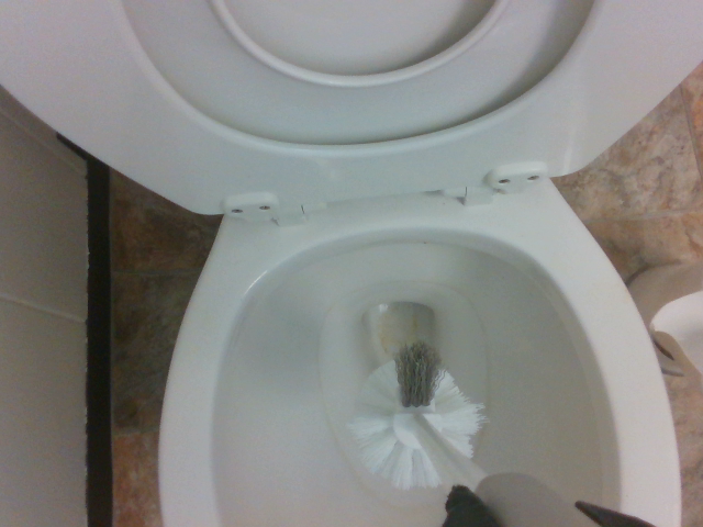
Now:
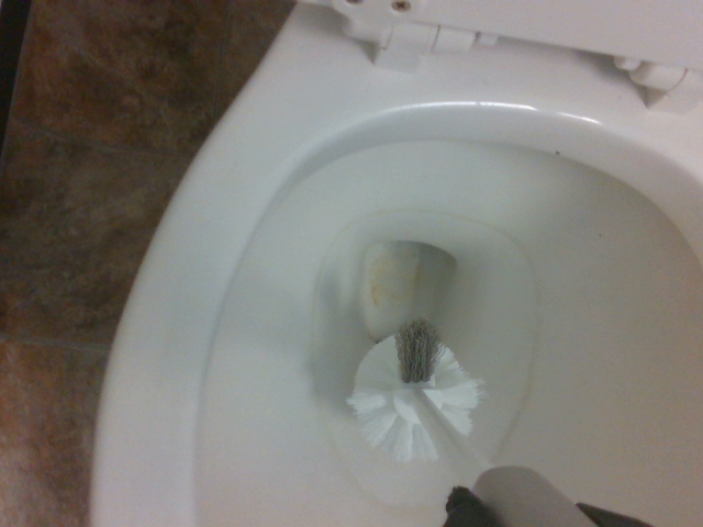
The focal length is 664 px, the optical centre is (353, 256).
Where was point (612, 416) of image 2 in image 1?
[533, 411]
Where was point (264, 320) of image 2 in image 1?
[269, 392]
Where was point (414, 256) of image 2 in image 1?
[409, 308]
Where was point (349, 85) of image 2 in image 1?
[265, 244]
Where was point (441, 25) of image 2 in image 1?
[302, 204]
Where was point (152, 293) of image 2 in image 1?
[171, 400]
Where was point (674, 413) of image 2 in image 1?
[559, 403]
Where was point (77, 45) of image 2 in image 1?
[147, 205]
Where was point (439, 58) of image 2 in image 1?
[319, 212]
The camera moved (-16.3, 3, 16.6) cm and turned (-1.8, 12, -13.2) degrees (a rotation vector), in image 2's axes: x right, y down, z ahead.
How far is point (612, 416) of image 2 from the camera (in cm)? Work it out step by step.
Match in image 1: (533, 411)
Lens distortion: small
Without the rotation = (533, 411) rotated by (1.8, -12, 13.2) degrees = (354, 405)
Disparity in x = 354 − 612 = -258 px
Pixels from centre = 354 − 353 = 1 px
Depth = (focal length × move right − pixels from centre × move ahead) ÷ disparity = (664 × (-16.3) − 1 × 16.6) ÷ (-258) = (-10823.2 − 16.6) ÷ (-258) = -10839.8 ÷ (-258) = 42.0 cm
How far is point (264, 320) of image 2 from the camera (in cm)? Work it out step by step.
Match in image 1: (269, 392)
Lens distortion: small
Without the rotation = (269, 392) rotated by (1.8, -12, 13.2) degrees = (95, 337)
Disparity in x = 95 − 264 = -169 px
Pixels from centre = 95 − 353 = -258 px
Depth = (focal length × move right − pixels from centre × move ahead) ÷ disparity = (664 × (-16.3) − (-258) × 16.6) ÷ (-169) = (-10823.2 − (-4282.8)) ÷ (-169) = -6540.4 ÷ (-169) = 38.7 cm
